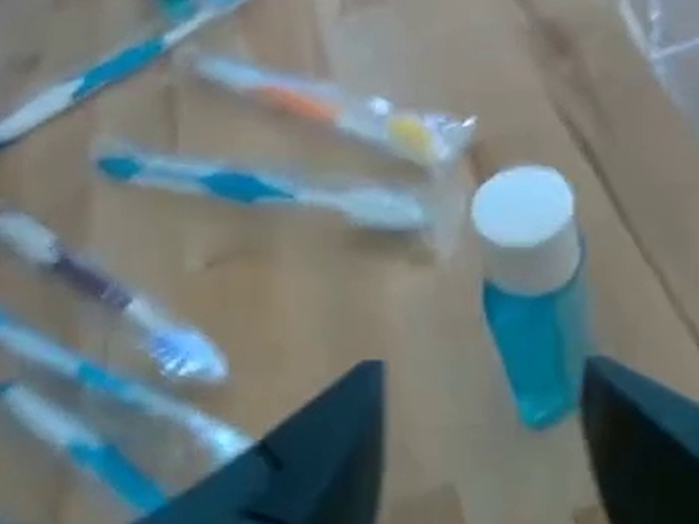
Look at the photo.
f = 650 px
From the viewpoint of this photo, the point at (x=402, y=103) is 12 inches away.
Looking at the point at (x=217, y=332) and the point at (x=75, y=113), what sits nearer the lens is the point at (x=217, y=332).
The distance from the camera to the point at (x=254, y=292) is 11 inches.
